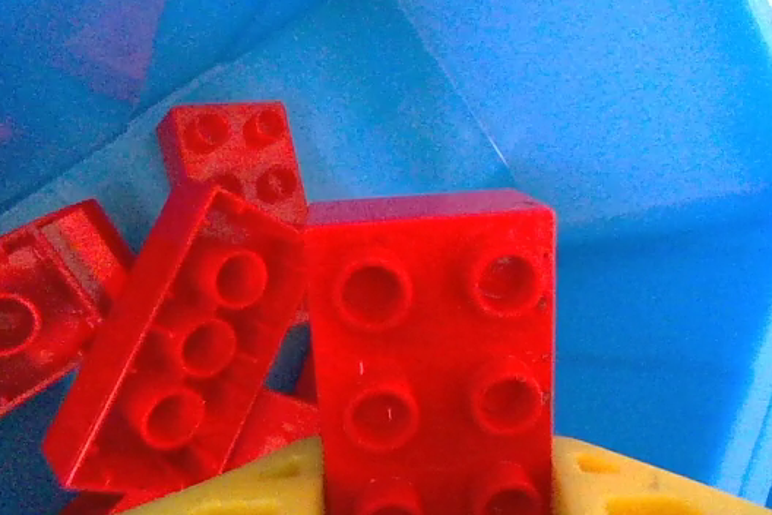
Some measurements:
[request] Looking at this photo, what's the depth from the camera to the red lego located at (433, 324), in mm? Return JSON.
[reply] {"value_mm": 73}
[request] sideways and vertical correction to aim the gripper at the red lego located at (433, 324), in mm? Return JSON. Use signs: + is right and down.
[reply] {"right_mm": -1, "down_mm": -32}
